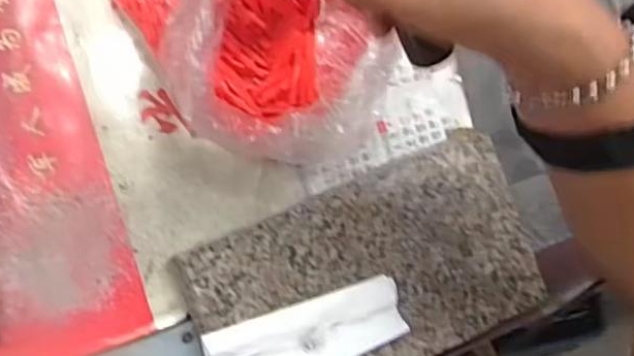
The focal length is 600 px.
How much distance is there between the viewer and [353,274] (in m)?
0.412

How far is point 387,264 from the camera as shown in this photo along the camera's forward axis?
1.382 feet

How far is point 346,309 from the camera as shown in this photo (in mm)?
402

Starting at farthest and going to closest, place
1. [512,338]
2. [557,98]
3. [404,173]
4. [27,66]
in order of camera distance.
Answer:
[512,338]
[404,173]
[27,66]
[557,98]

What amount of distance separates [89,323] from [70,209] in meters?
0.075

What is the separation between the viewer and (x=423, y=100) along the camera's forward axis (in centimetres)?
47.6

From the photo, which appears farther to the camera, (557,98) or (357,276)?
(357,276)

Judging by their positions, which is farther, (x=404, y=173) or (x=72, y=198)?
(x=404, y=173)

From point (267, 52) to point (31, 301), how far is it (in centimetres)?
22.8

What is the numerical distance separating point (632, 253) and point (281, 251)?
19.3 cm

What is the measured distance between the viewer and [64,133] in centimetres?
37.3

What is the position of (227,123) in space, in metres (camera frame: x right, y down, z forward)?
(-0.055, -0.032, 0.359)

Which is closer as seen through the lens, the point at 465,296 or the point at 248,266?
the point at 248,266

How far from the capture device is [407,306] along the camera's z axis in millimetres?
422

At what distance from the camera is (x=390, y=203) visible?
1.407 ft

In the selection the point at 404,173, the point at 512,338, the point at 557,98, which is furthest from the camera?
the point at 512,338

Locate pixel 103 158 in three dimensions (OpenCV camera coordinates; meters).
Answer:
(-0.140, -0.013, 0.379)

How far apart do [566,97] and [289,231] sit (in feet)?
0.601

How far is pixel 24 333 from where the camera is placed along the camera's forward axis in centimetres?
35.0

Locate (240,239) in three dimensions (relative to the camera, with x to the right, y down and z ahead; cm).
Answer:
(-5.1, 4.1, 38.7)

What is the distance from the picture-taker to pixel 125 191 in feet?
1.249

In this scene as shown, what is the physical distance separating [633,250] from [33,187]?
0.343 meters

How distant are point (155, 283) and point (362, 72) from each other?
192 mm
